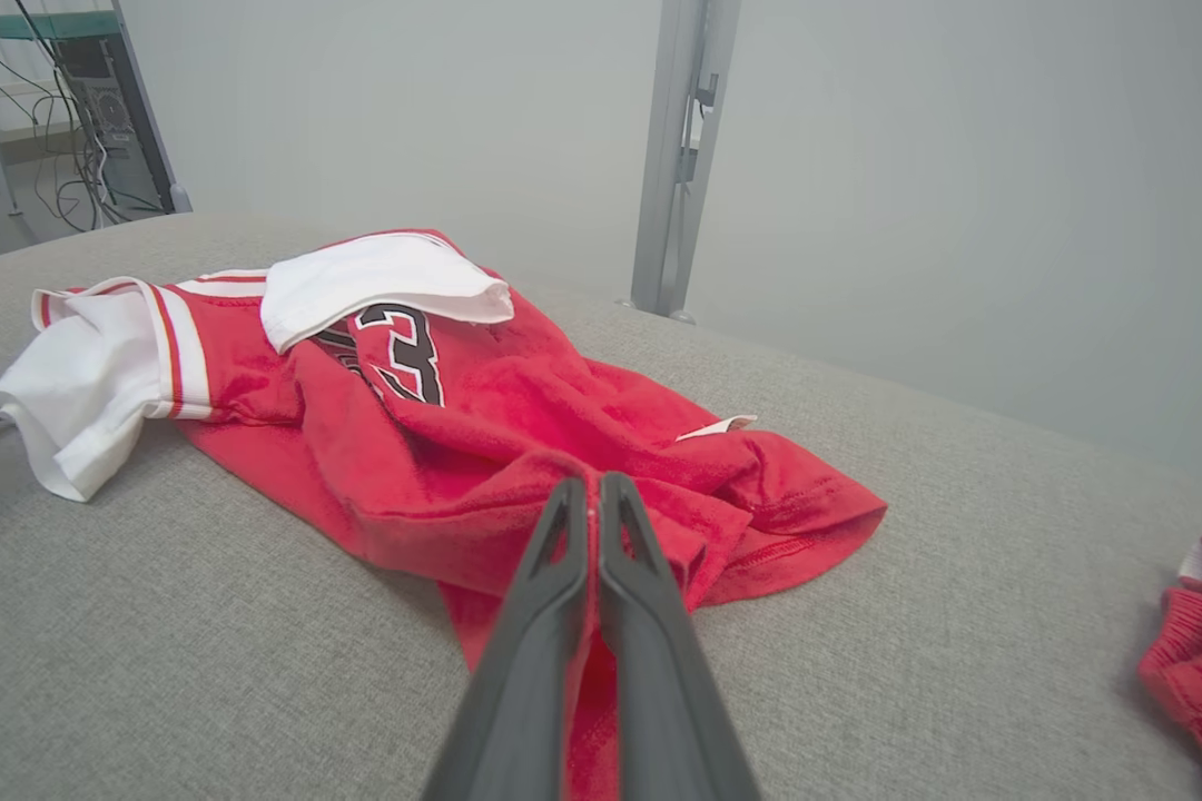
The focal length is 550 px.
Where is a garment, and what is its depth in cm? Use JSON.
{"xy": [365, 376], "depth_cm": 22.8}
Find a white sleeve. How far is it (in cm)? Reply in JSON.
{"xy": [78, 393], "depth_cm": 21.6}
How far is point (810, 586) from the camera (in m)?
0.204
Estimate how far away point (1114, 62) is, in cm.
40.7
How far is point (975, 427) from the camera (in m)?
0.314
